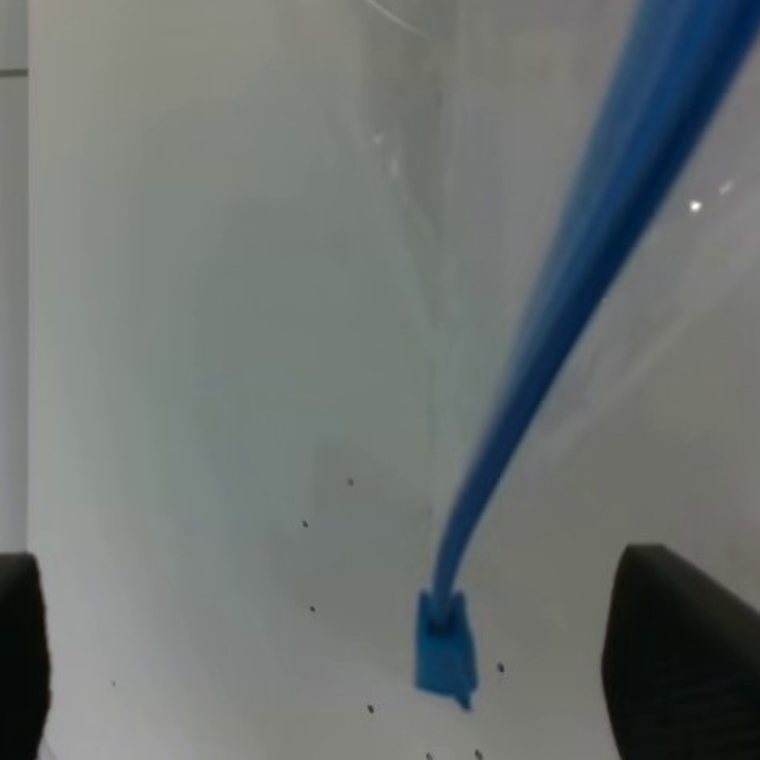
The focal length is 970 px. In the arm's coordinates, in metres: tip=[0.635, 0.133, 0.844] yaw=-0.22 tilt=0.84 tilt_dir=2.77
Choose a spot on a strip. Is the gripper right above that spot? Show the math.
Strip: at (552, 345)
Where the gripper would land: (679, 446)
Gap right in the picture ≈ -0.030 m
Gap up in the picture ≈ 0.013 m
Picture right, in the arm's axes = (cos(yaw), sin(yaw)) = (cos(-0.22), sin(-0.22)) = (0.976, -0.218)
Picture up, in the arm's axes = (-sin(yaw), cos(yaw)) = (0.218, 0.976)
Move = gap right × picture right + gap up × picture up = -0.030 × (0.976, -0.218) + 0.013 × (0.218, 0.976) = (-0.026, 0.019) m
New position = tip + move = (0.635, 0.133) + (-0.026, 0.019) = (0.609, 0.152) m
Length of the move = √((-0.026)² + 0.019²) = 0.032 m
Lined up (within 0.02 m)? 0.032 ≥ 0.02, so no
